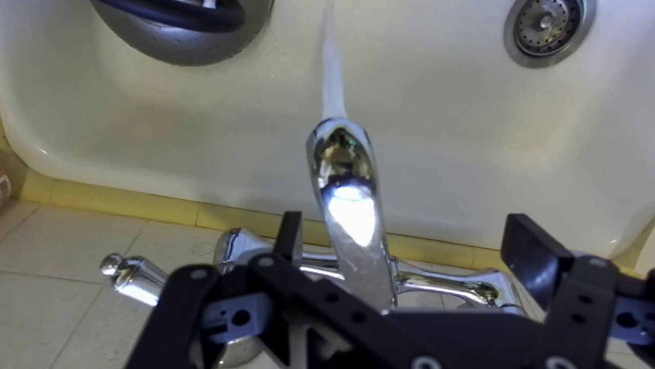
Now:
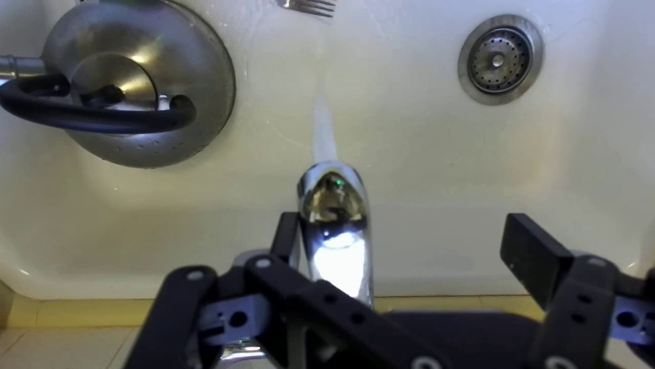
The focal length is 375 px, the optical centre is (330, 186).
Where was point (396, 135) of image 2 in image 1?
[426, 79]
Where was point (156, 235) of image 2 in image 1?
[171, 135]
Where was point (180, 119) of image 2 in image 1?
[233, 23]
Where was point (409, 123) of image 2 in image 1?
[442, 69]
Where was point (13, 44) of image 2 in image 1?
out of view
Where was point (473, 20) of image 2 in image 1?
out of view
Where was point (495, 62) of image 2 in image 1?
[542, 23]
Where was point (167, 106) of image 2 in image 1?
[212, 4]
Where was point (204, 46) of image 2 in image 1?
out of view
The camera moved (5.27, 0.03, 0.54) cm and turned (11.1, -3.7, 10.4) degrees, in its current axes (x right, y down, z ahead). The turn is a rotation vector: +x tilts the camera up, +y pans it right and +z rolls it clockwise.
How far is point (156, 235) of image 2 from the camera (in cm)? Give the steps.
In image 1: (171, 135)
Lens distortion: small
With the camera's turn undone = (171, 135) rotated by (-11.1, 3.7, -10.4) degrees = (199, 235)
Parallax in x = 199 - 156 = 43 px
Pixels from centre = 199 - 330 = -131 px
Depth = (focal length · move right - pixels from centre · move ahead) / parallax = (375 · 5.27 - (-131) · 0.54) / 43 = (1976.25 - (-70.74)) / 43 = 2046.99 / 43 = 47.6 cm
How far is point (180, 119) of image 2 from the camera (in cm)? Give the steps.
In image 1: (233, 23)
Lens distortion: small
With the camera's turn undone = (233, 23) rotated by (-11.1, 3.7, -10.4) degrees = (244, 121)
Parallax in x = 244 - 180 = 64 px
Pixels from centre = 244 - 330 = -86 px
Depth = (focal length · move right - pixels from centre · move ahead) / parallax = (375 · 5.27 - (-86) · 0.54) / 64 = (1976.25 - (-46.44)) / 64 = 2022.69 / 64 = 31.6 cm
